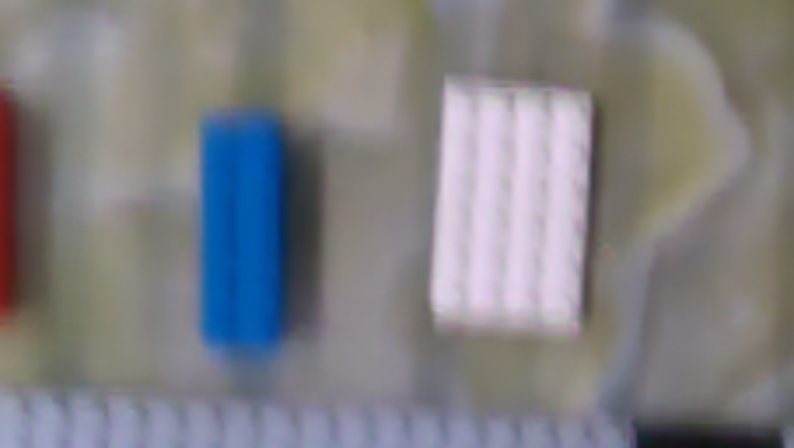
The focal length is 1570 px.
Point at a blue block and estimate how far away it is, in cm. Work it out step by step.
Location: (243, 141)
Opposite edges: (241, 113), (241, 351)
Span in pixels = 351 - 113 = 238 px
Actual span ≈ 5.0 cm
Distance from the camera = focal length × actual span / span in pixels = 1570 × 5.0 / 238 = 33.0 cm
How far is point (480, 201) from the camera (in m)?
0.343
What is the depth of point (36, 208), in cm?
34.0
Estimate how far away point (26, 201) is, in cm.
34.0
